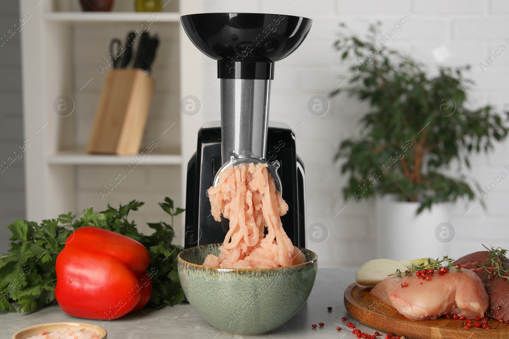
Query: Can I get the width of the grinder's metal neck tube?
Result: approx. 5.6 centimeters
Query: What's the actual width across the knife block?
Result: approx. 11.1 centimeters
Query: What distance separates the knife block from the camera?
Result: approx. 159.1 centimeters
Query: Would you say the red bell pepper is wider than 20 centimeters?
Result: no
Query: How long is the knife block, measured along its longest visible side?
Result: approx. 19.6 centimeters
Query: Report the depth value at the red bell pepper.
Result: approx. 86.8 centimeters
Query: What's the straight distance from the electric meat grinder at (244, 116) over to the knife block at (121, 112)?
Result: approx. 77.6 centimeters
